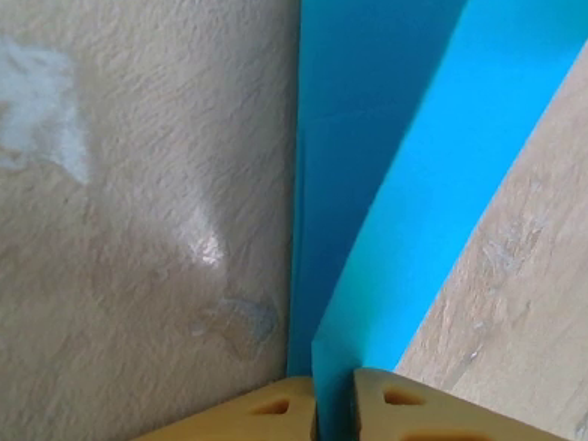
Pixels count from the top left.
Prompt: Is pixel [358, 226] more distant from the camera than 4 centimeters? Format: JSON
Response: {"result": true}

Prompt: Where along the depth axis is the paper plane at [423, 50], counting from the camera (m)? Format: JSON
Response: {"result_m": 0.077}

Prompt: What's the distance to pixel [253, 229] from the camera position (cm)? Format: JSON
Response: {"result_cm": 8.1}

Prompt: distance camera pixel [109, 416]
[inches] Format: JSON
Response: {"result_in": 2.9}

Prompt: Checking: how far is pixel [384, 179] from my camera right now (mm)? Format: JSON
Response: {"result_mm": 81}

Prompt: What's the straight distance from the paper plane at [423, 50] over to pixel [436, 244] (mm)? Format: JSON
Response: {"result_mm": 37}

